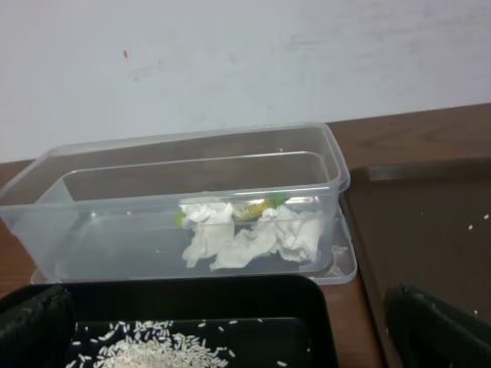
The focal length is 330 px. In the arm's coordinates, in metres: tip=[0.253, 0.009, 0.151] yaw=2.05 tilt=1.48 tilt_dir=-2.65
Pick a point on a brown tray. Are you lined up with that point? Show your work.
Brown tray: pixel (414, 203)
Spot straight below the gripper: below the picture
Gap right in the picture ≈ 0.192 m
Gap up in the picture ≈ 0.245 m
Picture right, in the arm's axes = (cos(yaw), sin(yaw)) = (cos(2.05), sin(2.05)) = (-0.461, 0.887)
Picture up, in the arm's axes = (-sin(yaw), cos(yaw)) = (-0.887, -0.461)
Move = gap right × picture right + gap up × picture up = 0.192 × (-0.461, 0.887) + 0.245 × (-0.887, -0.461) = (-0.306, 0.057) m
New position = tip + move = (0.253, 0.009) + (-0.306, 0.057) = (-0.053, 0.066) m
Length of the move = √((-0.306)² + 0.057²) = 0.311 m
Lined up (within 0.02 m)? 0.311 ≥ 0.02, so no
